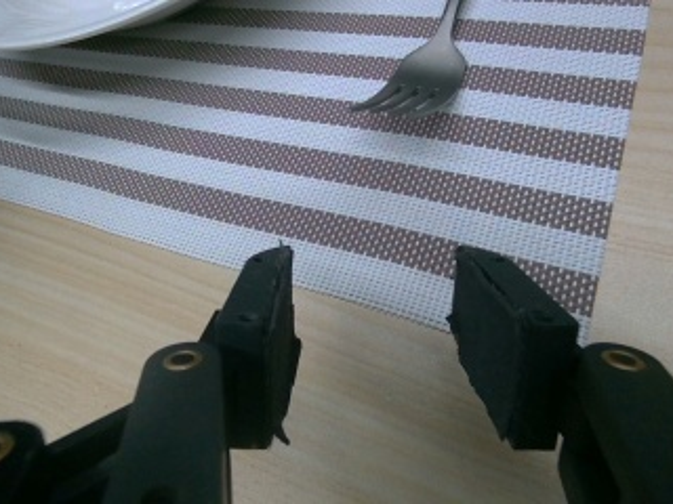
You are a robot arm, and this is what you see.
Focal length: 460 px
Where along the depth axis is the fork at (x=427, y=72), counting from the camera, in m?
Looks like 0.156 metres.

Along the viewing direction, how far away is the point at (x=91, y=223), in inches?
Roughly 6.5 inches.

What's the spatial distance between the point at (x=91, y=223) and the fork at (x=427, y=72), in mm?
The distance is about 131 millimetres.

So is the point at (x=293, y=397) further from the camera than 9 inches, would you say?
No

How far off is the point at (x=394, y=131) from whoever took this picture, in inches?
The camera is 6.0 inches from the point at (x=394, y=131).

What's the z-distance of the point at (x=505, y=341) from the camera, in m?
Somewhere near 0.073 metres.

